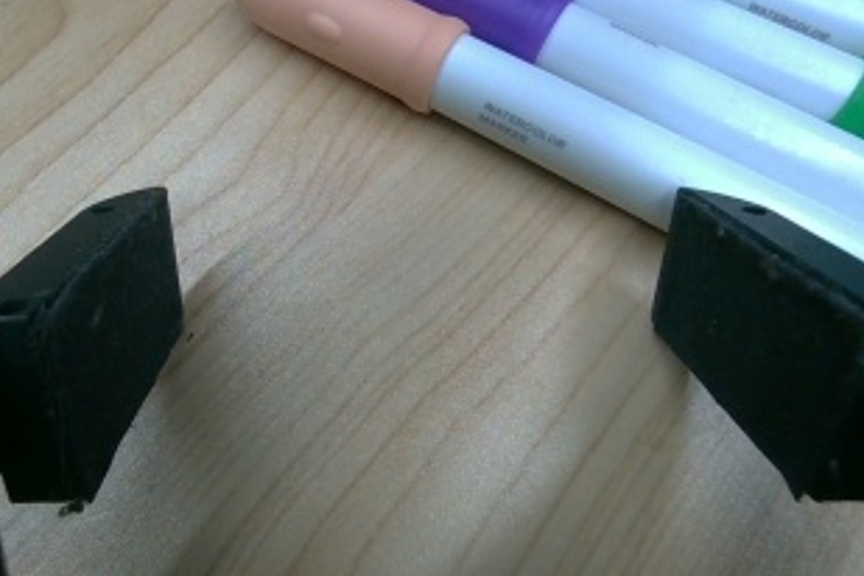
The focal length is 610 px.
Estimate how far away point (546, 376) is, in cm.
9.7
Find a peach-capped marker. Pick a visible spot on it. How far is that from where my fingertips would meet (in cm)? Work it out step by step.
Where the fingertips would meet: at (428, 251), depth ≈ 11.2 cm
Peach-capped marker: at (401, 46), depth ≈ 10.6 cm
Forward = object depth - fingertip depth = 10.6 - 11.2 = -0.6 cm
Right of the fingertips ≈ -0.5 cm
Down from the fingertips ≈ -3.6 cm
Total distance = √(forward² + right² + down²) = √((-0.6)² + (-0.5)² + (-3.6)²) = 3.7 cm
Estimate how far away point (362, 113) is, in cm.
11.8
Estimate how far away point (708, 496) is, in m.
0.090
